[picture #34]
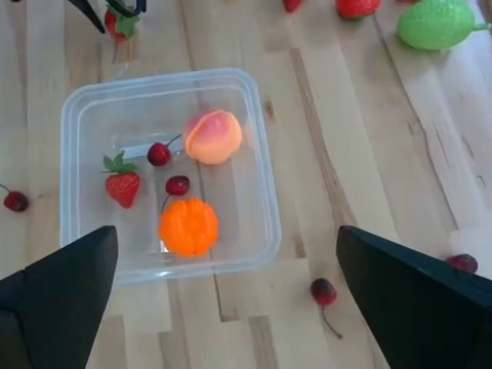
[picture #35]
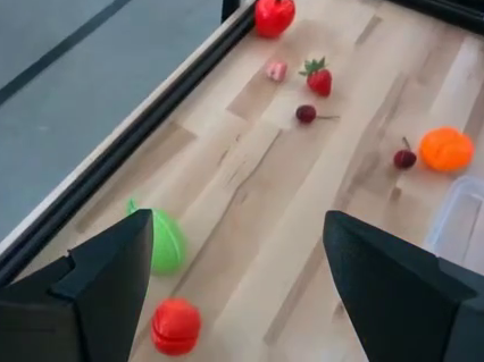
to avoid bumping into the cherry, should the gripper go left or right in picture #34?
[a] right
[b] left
[b] left
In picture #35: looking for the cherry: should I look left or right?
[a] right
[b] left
[a] right
